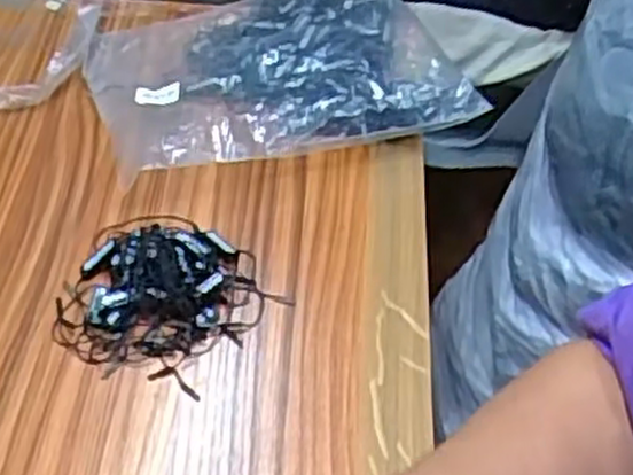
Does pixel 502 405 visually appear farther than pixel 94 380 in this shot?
No

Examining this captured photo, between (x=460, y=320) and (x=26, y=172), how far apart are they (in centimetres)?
75.9

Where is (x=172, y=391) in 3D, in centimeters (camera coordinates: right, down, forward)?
(-7.6, 8.2, 47.9)

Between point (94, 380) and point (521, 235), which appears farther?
point (521, 235)

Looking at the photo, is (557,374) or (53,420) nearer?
(557,374)

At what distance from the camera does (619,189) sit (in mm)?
806

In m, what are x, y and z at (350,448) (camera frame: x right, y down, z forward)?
(0.017, 0.106, 0.463)

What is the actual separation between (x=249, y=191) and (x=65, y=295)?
13.4 centimetres

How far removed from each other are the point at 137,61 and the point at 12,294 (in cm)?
21.6

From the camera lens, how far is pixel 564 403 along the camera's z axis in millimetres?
355

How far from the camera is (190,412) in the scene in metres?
0.471

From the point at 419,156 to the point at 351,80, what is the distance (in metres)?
0.070

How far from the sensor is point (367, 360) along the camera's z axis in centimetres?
50.5

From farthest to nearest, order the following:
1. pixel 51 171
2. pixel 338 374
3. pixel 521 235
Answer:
1. pixel 521 235
2. pixel 51 171
3. pixel 338 374

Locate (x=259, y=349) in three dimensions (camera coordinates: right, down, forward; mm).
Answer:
(-31, 62, 501)

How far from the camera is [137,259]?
516 mm

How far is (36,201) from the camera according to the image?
572 millimetres

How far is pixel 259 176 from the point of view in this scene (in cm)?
57.9

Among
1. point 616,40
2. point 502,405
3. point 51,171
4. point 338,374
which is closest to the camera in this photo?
point 502,405

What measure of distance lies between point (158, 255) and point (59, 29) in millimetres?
264

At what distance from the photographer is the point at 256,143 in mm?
573

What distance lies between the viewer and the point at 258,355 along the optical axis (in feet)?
1.636

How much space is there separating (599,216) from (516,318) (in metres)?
0.201
